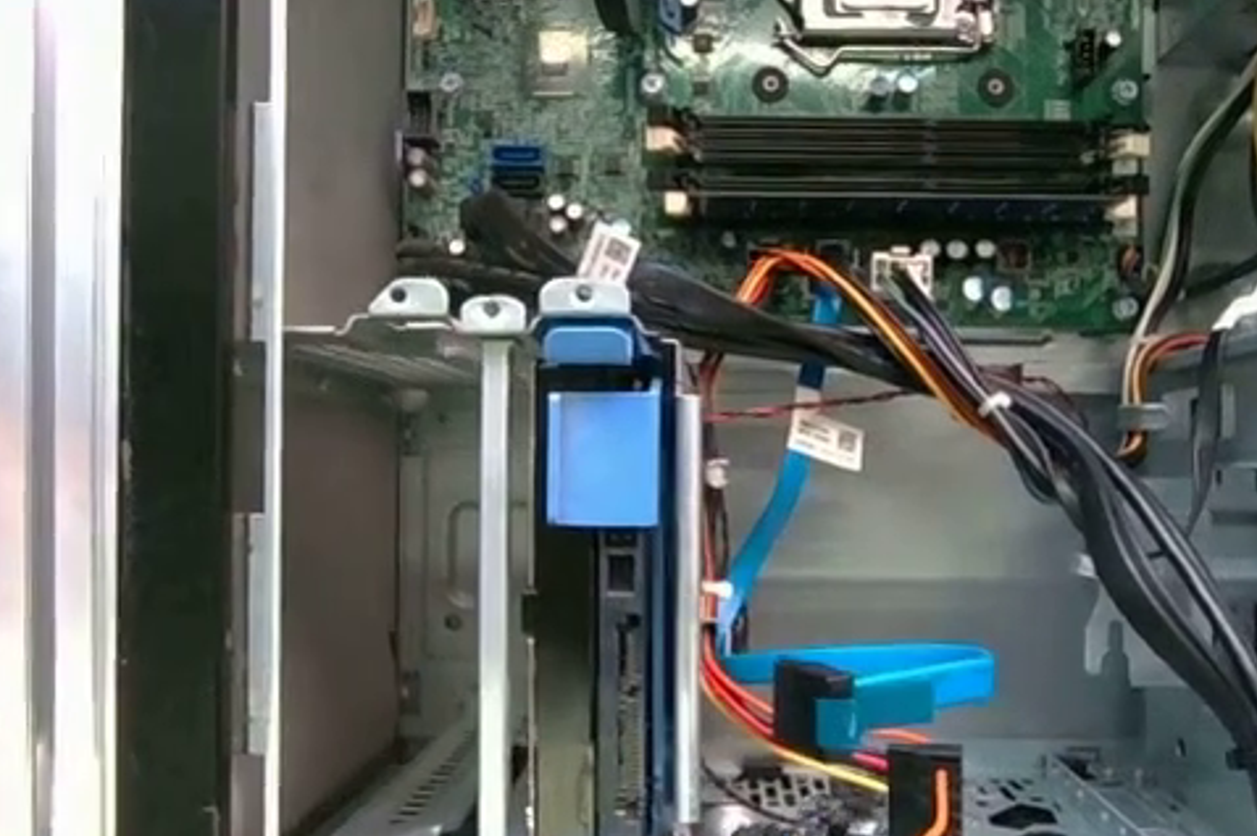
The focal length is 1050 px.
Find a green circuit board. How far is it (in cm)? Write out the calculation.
Position in the image: (519, 67)
Opposite edges: (408, 52), (1139, 52)
Span in pixels = 1139 - 408 = 731 px
Real span ≈ 24.3 cm
Depth = focal length × real span / span in pixels = 1050 × 24.3 / 731 = 34.9 cm
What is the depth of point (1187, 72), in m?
0.356
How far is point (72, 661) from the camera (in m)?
0.360
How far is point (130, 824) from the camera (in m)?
0.185
